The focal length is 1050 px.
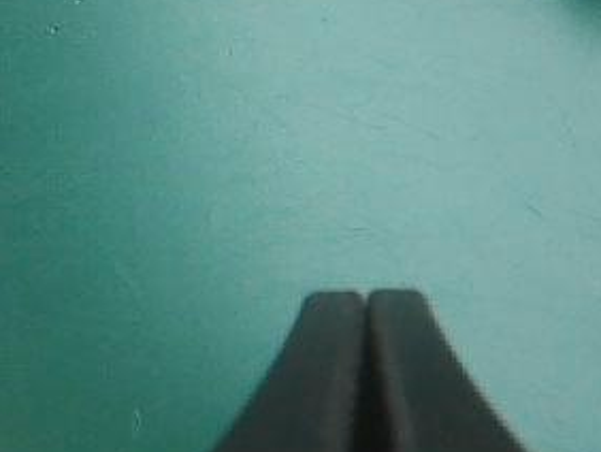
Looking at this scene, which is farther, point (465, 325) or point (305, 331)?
point (465, 325)

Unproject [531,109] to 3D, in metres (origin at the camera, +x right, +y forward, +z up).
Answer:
(0.083, 0.373, 0.041)

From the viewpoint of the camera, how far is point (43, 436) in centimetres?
35.4

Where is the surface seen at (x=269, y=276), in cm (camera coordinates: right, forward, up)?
(-1.0, 36.3, -1.7)

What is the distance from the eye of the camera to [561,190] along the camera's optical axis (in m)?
0.369

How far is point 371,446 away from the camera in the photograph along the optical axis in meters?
0.103

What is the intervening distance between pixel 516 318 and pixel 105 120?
157mm

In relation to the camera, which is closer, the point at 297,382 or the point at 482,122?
the point at 297,382

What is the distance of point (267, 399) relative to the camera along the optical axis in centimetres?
9.4

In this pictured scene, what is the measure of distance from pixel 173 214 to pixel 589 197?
14.5 cm

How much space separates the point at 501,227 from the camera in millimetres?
367

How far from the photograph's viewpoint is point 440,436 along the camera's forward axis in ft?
0.287

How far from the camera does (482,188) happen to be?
369 millimetres

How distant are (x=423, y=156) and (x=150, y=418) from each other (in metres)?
0.126

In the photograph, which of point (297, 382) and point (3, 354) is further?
point (3, 354)

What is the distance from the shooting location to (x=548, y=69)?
1.231ft

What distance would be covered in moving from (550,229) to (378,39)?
0.091 metres

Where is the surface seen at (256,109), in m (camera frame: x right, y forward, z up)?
(-0.016, 0.372, 0.041)

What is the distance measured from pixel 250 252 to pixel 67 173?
0.224 ft

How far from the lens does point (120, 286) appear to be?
1.187 feet

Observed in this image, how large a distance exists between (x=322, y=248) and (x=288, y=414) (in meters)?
0.274
